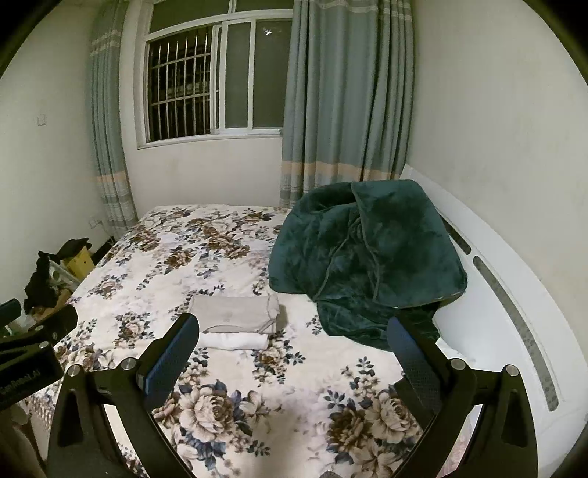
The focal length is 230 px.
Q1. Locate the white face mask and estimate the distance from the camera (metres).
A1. There isn't a white face mask in this view.

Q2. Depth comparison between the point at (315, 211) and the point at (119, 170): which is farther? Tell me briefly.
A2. That would be the point at (119, 170).

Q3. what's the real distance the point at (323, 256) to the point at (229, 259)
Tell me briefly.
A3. About 0.469 m, straight-line.

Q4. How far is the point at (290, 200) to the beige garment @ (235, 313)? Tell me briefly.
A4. roughly 1.113 m

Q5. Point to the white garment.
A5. (235, 340)

